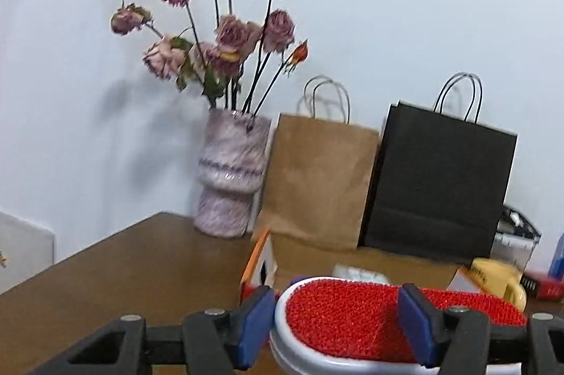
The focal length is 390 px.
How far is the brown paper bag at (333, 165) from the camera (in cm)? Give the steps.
Actual size ≈ 20.5 cm
Endpoints: (271, 152), (371, 173)
Size in the image = √((371 − 271)² + (173 − 152)²) = 102 px
Distance = focal length × actual size / size in the image = 390 × 20.5 / 102 = 78.4 cm
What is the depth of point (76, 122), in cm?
78.7
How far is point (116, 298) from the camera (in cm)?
38.7
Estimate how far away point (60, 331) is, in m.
0.29
